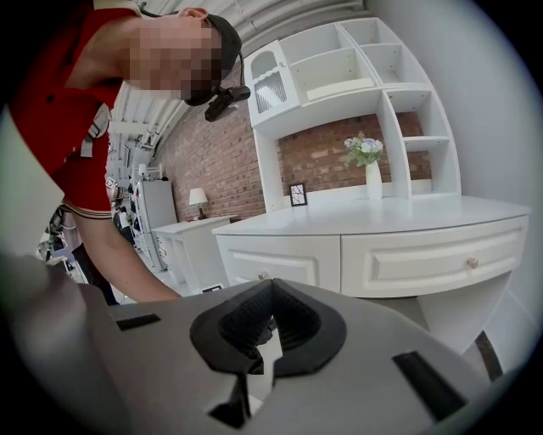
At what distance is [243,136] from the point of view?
1.126 metres

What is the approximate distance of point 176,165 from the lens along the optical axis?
6.418 feet

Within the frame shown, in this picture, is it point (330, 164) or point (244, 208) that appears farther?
point (244, 208)

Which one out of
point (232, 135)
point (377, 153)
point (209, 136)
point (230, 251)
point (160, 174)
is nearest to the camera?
point (230, 251)

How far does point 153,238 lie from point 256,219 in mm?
2269

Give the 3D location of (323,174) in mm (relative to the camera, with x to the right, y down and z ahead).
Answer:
(363, -282, 846)

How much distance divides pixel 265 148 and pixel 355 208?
640mm

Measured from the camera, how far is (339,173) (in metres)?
0.790

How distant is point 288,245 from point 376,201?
48.9 centimetres

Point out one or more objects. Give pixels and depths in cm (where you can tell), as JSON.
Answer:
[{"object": "vase", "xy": [373, 180], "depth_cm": 53.3}, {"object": "white dresser", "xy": [407, 254]}]

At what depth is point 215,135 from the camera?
4.331 feet

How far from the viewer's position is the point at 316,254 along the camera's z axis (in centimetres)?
26.3

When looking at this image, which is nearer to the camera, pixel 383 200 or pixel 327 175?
pixel 383 200

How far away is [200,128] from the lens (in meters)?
1.441

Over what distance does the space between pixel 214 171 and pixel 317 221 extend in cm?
146.2

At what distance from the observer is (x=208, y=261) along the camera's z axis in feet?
3.240

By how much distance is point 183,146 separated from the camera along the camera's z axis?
68.15 inches

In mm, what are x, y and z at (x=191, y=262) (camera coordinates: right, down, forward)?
(-617, 363, 863)
